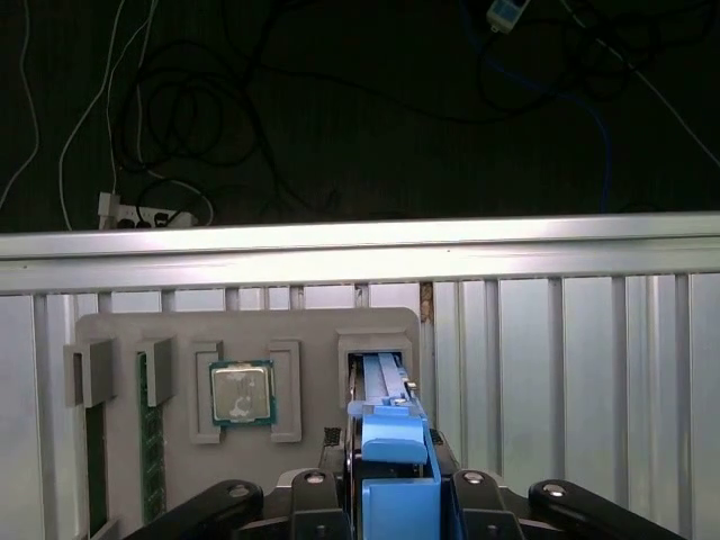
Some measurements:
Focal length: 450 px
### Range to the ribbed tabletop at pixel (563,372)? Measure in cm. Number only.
27.6

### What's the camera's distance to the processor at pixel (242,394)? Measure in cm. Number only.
25.4

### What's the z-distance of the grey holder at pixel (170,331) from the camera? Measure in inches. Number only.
10.4

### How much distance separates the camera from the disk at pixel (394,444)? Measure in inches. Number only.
4.9

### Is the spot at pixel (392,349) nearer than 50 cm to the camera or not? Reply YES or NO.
YES

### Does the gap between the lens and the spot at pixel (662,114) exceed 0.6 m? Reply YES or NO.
YES

